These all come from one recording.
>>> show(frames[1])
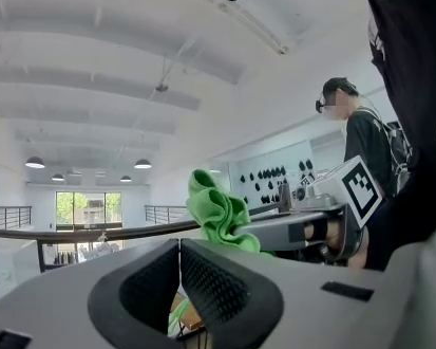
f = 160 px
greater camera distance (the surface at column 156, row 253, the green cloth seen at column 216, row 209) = the green cloth seen at column 216, row 209
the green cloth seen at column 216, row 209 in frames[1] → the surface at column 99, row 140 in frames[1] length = 525 cm
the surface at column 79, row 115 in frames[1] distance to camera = 287 cm
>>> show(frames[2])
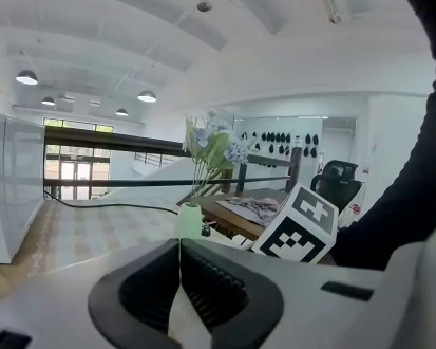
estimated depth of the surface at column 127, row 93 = 445 cm
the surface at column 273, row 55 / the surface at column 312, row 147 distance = 238 cm
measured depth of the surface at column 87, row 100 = 373 cm
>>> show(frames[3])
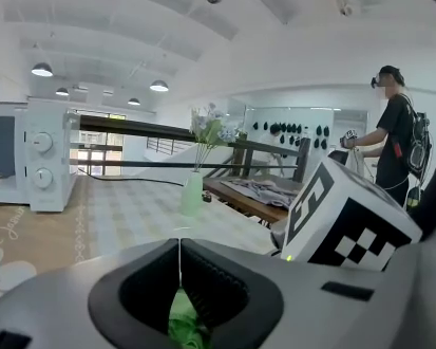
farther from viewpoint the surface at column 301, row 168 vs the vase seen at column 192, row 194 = the surface at column 301, row 168
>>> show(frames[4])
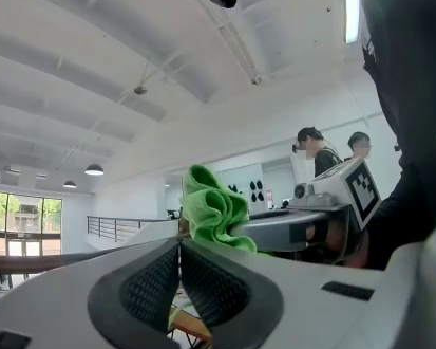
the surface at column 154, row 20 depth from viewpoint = 147 cm
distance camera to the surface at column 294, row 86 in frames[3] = 255 cm
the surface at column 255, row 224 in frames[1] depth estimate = 17 cm
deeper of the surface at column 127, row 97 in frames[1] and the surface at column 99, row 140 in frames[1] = the surface at column 99, row 140 in frames[1]
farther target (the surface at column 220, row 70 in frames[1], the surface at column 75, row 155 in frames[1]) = the surface at column 75, row 155 in frames[1]
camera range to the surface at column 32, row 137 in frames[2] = 20 cm
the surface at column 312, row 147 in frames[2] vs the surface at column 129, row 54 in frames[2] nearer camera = the surface at column 129, row 54 in frames[2]
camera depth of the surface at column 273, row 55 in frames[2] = 256 cm
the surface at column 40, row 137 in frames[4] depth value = 248 cm
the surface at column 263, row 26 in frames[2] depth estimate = 230 cm
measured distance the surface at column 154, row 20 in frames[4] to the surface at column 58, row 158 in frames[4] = 496 cm
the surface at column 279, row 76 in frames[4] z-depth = 264 cm
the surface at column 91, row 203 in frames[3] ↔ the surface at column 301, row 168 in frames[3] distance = 283 cm
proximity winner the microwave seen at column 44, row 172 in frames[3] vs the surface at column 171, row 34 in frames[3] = the microwave seen at column 44, row 172 in frames[3]
